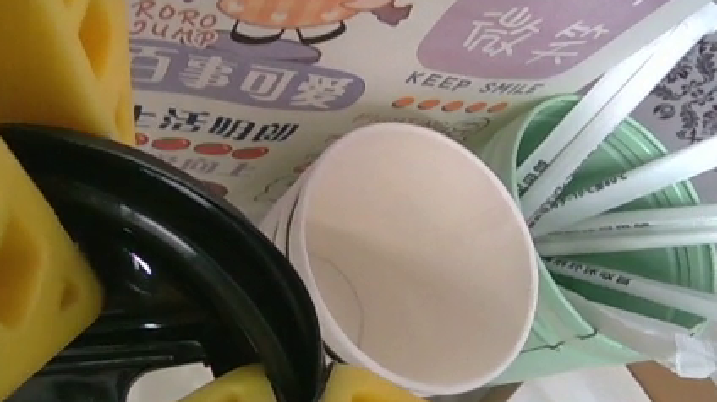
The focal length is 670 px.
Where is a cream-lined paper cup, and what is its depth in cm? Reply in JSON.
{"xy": [405, 239], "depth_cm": 26.8}
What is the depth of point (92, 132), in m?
0.092
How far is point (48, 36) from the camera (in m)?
0.080
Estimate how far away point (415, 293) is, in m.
0.266
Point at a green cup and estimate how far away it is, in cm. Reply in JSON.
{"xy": [562, 342], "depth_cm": 23.9}
